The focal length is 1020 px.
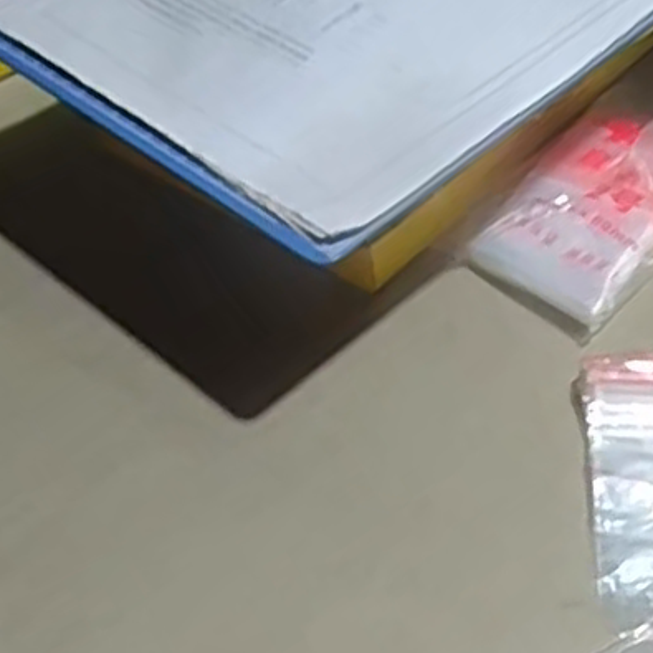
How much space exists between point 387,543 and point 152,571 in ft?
0.259

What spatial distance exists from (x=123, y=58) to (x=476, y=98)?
0.147 metres

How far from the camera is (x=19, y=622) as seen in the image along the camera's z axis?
343 millimetres

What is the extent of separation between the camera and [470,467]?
0.366 meters

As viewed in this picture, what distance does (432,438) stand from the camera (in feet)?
1.235

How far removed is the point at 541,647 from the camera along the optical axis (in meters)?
0.312

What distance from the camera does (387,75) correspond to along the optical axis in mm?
400

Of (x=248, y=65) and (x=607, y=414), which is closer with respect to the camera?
(x=607, y=414)

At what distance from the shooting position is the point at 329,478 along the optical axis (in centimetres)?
37.1

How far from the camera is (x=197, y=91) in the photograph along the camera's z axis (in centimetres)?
40.8

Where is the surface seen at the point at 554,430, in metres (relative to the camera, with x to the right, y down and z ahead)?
(0.085, 0.039, 0.369)

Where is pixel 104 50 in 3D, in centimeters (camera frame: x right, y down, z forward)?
(-8.7, -11.1, 43.9)

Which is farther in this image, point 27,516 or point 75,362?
point 75,362

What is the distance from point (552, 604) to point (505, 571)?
0.82 inches

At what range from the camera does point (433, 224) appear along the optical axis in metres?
0.442

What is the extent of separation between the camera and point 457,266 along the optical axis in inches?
17.08

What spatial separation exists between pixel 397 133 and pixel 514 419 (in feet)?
0.374

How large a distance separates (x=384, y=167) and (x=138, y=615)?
0.171m

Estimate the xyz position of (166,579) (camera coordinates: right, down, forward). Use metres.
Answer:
(-0.052, 0.085, 0.352)

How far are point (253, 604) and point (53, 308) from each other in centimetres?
16.8
